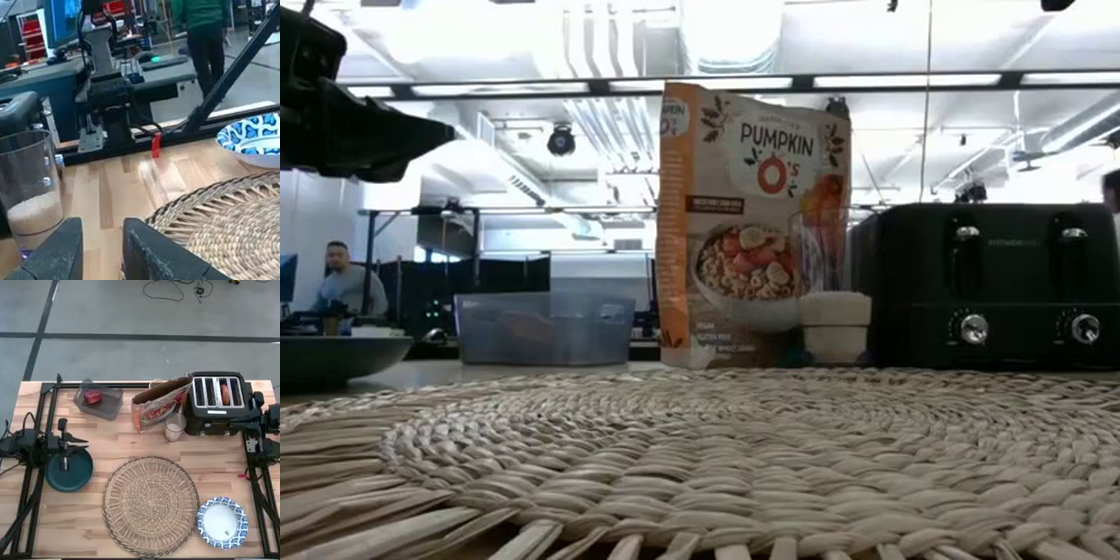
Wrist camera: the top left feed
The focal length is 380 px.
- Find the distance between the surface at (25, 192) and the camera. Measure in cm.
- 40.3 cm
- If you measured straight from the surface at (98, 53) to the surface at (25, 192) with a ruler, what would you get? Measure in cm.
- 43.1 cm
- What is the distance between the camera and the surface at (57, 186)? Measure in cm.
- 43.4 cm
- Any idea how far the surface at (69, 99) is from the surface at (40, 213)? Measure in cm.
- 75.8 cm
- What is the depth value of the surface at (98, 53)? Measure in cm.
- 76.6 cm
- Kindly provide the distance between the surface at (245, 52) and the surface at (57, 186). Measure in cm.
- 47.3 cm
